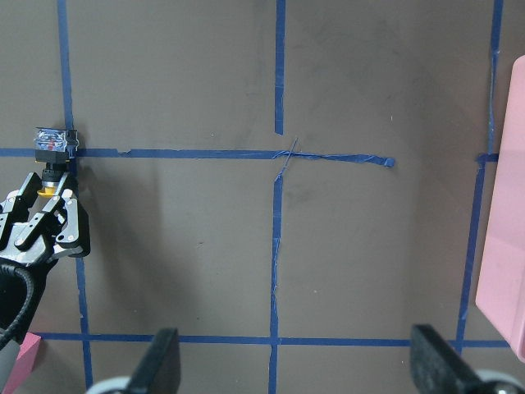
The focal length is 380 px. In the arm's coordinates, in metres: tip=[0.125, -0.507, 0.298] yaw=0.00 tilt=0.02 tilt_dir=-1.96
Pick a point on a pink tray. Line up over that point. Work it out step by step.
Pink tray: at (500, 297)
Going straight down, the gripper lands at: (278, 216)
Error right in the picture ≈ 0.239 m
Error up in the picture ≈ -0.085 m
Picture right, in the arm's axes = (cos(yaw), sin(yaw)) = (cos(0.00), sin(0.00)) = (1.000, 0.000)
Picture up, in the arm's axes = (-sin(yaw), cos(yaw)) = (0.000, 1.000)
Move = error right × picture right + error up × picture up = 0.239 × (1.000, 0.000) + (-0.085) × (0.000, 1.000) = (0.239, -0.085) m
Target = tip + move = (0.125, -0.507) + (0.239, -0.085) = (0.364, -0.592) m
Length of the move = √(0.239² + (-0.085)²) = 0.254 m
Lined up already (within 0.02 m)? 0.254 ≥ 0.02, so no
